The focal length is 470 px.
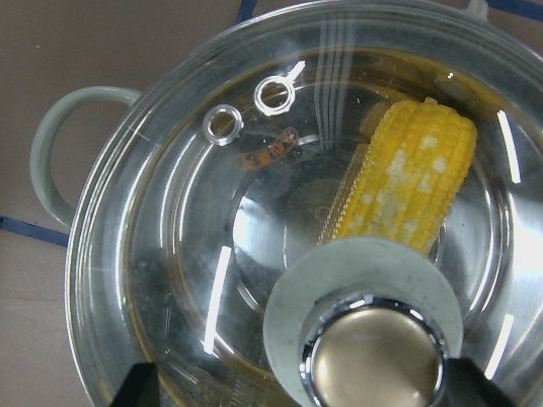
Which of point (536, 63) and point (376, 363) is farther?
point (536, 63)

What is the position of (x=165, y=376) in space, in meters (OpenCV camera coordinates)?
(-0.053, 0.087, 0.237)

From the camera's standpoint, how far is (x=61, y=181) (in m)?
0.339

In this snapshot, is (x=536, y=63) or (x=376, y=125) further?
(x=376, y=125)

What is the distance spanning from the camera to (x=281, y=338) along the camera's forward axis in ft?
0.544

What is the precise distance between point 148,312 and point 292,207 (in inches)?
4.43

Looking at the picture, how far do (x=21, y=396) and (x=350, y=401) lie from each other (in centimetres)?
32.9

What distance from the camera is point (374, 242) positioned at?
0.533 feet

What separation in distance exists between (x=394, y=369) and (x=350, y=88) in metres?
0.153

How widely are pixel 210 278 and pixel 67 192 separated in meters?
0.133

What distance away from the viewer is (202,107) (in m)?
0.204

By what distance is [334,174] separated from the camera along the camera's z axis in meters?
0.299

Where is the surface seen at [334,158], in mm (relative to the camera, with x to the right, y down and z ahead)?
(39, -28, 294)

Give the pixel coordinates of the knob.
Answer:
(372, 368)

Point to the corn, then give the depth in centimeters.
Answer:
(409, 174), 22.9 centimeters

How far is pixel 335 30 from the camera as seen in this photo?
0.190 m

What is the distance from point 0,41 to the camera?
325 millimetres

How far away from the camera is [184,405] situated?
237 mm

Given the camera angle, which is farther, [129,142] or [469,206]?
[469,206]
